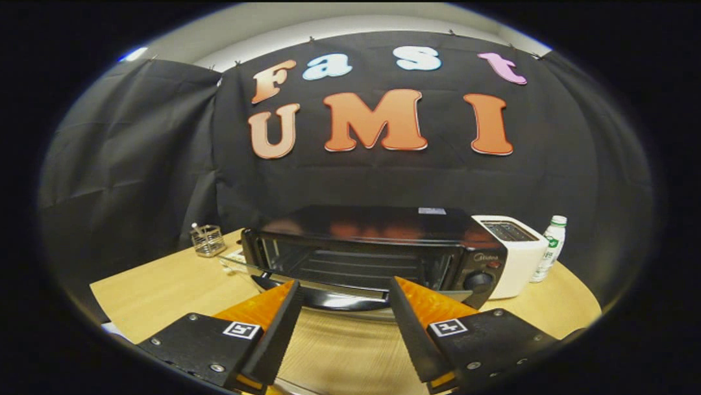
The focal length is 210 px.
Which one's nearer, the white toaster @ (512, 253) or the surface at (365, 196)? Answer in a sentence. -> Of the white toaster @ (512, 253) and the surface at (365, 196), the lower depth value goes to the white toaster @ (512, 253).
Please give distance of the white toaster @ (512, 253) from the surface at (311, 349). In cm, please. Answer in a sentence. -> The segment joining the white toaster @ (512, 253) and the surface at (311, 349) has a length of 37.1 cm.
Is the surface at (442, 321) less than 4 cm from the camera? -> No
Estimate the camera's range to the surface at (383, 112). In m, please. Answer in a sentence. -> The surface at (383, 112) is at a depth of 0.660 m.
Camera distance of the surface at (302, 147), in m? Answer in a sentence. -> The z-distance from the camera to the surface at (302, 147) is 0.797 m.
